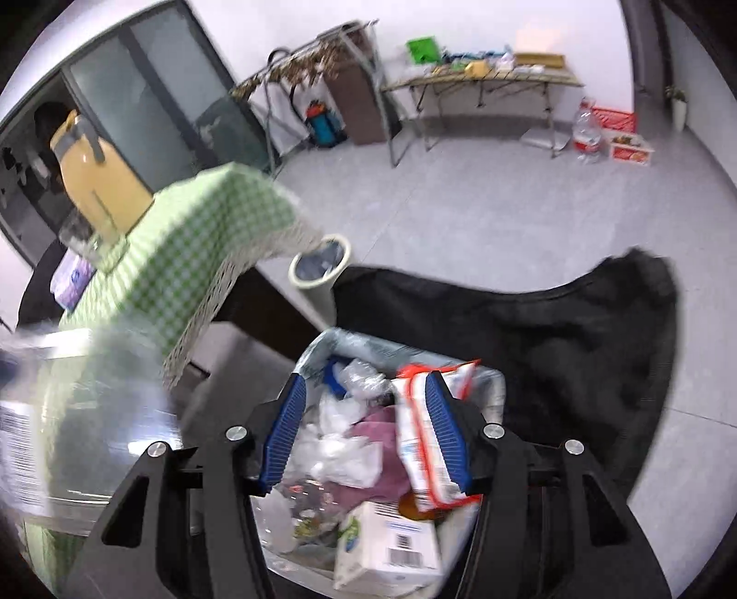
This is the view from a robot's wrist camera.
Work out which of the spot at pixel column 295, row 107 and the spot at pixel column 234, row 91 is closer to the camera. Use a full sentence.
Looking at the spot at pixel column 295, row 107 and the spot at pixel column 234, row 91, what sits nearer the lens is the spot at pixel column 234, row 91.

Which is more close to camera, the spot at pixel column 218, row 143 or the spot at pixel column 591, row 403? Use a full sentence.
Of the spot at pixel column 218, row 143 and the spot at pixel column 591, row 403, the camera is closer to the spot at pixel column 591, row 403.

Relative to the camera, is the spot at pixel column 330, row 186 nearer than the spot at pixel column 578, row 126? True or false?
false

What's the length of the vector from the spot at pixel column 218, row 143 to the spot at pixel column 295, row 107? A rough figure will do. Use a full sentence.
The distance separating the spot at pixel column 218, row 143 and the spot at pixel column 295, row 107 is roughly 0.8 m.

Give the depth of the spot at pixel column 290, row 322 relative to the camera. A rough figure will do. Use a full sentence.
The distance from the camera to the spot at pixel column 290, row 322 is 0.4 m.

